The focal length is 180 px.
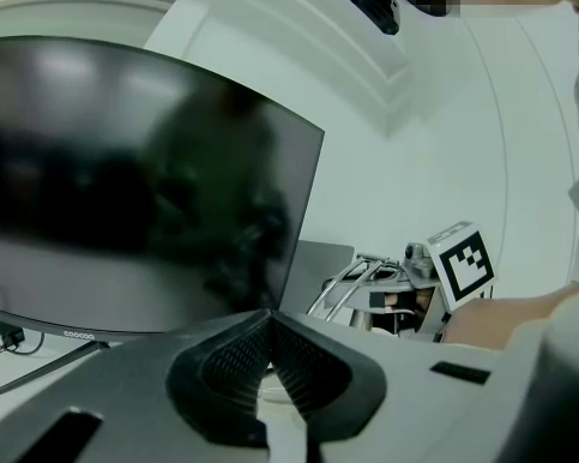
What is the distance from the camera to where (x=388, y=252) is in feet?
2.621

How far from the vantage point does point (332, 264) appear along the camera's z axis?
607 millimetres

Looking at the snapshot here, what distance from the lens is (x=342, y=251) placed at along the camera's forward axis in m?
0.622

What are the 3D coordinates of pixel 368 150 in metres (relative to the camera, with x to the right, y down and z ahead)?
(0.348, -0.348, 0.721)

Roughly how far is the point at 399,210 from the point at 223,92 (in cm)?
84.3

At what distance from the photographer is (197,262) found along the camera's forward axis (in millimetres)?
207

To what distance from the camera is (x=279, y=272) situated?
293mm

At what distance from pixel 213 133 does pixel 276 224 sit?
14.9 cm

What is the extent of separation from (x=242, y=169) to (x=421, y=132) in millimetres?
931

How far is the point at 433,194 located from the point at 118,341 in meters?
1.049

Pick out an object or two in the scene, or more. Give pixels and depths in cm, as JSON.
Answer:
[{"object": "lamp", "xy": [360, 287], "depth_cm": 19.8}]

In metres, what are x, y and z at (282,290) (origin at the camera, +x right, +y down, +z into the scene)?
(-0.012, 0.104, 0.308)

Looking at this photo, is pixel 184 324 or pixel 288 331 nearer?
pixel 288 331

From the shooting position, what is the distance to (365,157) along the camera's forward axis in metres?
0.711

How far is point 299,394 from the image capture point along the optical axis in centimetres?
8.0

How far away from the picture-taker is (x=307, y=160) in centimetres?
26.9

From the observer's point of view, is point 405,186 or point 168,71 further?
point 405,186

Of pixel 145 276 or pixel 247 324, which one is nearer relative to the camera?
pixel 247 324
